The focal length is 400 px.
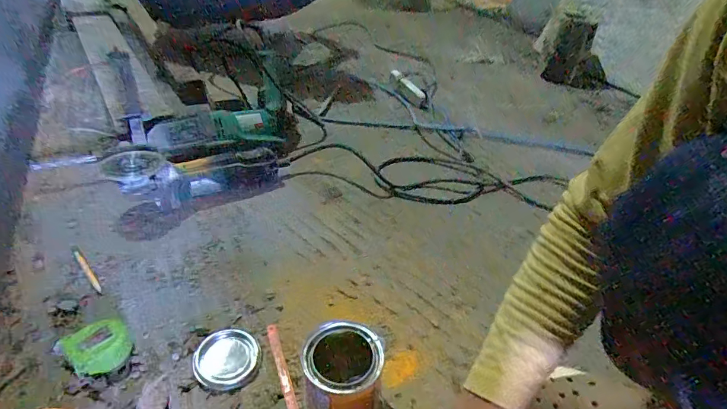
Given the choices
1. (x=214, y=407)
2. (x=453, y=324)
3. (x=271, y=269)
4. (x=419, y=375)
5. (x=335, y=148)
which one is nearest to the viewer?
(x=214, y=407)

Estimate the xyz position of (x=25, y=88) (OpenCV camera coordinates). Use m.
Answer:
(-0.747, -0.256, 0.891)

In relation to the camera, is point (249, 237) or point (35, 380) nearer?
point (35, 380)

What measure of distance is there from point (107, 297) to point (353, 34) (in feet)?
2.865

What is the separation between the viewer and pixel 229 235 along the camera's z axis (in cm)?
68.4

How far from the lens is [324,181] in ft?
2.688

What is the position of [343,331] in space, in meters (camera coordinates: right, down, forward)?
(-0.021, 0.136, 0.434)

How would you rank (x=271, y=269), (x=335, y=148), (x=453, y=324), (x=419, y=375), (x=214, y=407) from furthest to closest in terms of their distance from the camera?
(x=335, y=148) > (x=271, y=269) > (x=453, y=324) > (x=419, y=375) > (x=214, y=407)

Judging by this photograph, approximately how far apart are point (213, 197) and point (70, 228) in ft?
0.736

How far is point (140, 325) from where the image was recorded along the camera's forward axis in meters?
0.525

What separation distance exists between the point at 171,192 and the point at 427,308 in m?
0.470

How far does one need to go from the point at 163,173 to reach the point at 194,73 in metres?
0.453

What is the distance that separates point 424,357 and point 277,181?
1.429 ft

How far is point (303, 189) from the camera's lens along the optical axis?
2.629 feet

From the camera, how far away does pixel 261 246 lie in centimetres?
67.2

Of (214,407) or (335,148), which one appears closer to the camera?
(214,407)

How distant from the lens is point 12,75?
867mm

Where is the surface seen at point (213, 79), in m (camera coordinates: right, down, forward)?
(-0.389, -0.325, 1.048)

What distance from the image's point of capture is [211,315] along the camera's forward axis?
54.9cm

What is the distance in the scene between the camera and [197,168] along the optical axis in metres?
0.717

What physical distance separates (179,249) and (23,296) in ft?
0.678

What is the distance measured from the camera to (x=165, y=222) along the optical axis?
689 mm

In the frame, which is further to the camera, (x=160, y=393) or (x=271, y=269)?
(x=271, y=269)
